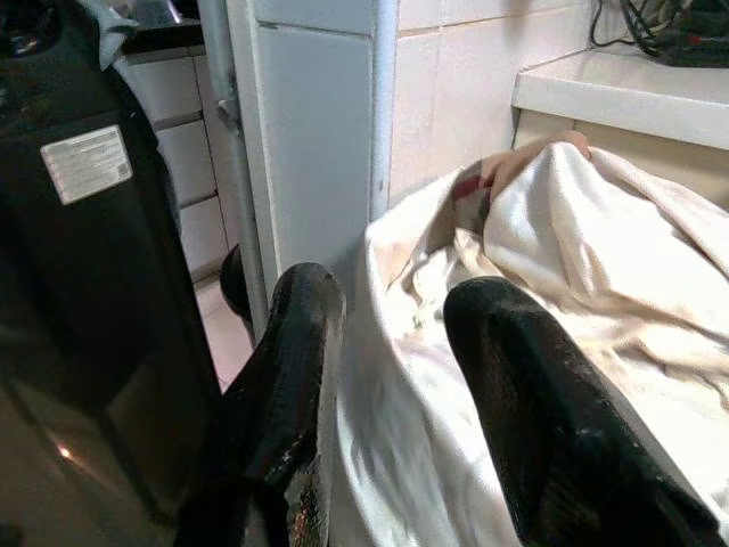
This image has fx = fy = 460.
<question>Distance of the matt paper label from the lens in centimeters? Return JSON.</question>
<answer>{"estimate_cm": 37.1}</answer>
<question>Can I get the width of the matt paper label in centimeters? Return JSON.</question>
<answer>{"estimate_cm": 6.4}</answer>
